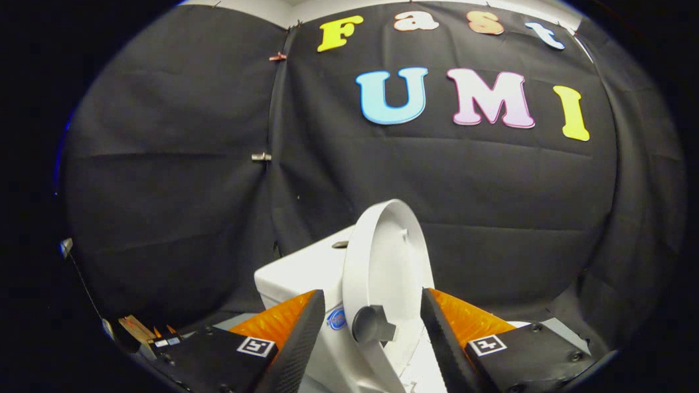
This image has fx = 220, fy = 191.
Give me the depth of the spot at pixel (346, 128).
=> about 94.5cm
Give me the depth of the spot at pixel (263, 80).
=> about 100.5cm
Give me the depth of the spot at pixel (438, 261).
=> about 87.2cm
Give me the depth of the spot at pixel (420, 79).
=> about 80.3cm
Give me the depth of the spot at pixel (253, 153).
=> about 99.3cm
Give me the depth of the spot at pixel (500, 313).
=> about 73.1cm
